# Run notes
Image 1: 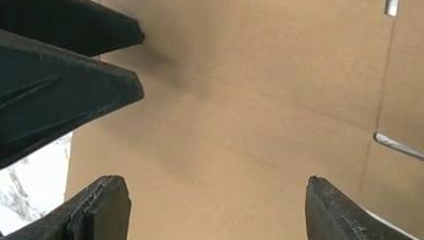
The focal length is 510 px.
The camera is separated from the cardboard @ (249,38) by 22 cm.
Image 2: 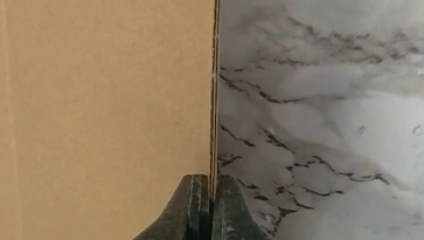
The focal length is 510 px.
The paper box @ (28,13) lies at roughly 21 cm from the camera.
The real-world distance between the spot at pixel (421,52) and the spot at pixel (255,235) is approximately 10 cm.
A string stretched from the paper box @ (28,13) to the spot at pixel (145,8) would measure 6 cm.
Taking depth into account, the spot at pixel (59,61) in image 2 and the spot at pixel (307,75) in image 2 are 10 cm apart.
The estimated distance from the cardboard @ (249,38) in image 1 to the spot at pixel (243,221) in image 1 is 9 cm.
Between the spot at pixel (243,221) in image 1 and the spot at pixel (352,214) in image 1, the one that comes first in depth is the spot at pixel (352,214) in image 1.
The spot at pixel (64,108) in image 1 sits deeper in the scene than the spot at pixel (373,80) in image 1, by 4 cm.
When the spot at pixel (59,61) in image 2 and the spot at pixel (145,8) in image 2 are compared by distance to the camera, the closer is the spot at pixel (145,8) in image 2.
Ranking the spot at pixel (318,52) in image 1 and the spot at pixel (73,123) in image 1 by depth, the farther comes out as the spot at pixel (73,123) in image 1.
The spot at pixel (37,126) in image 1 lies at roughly 22 cm from the camera.
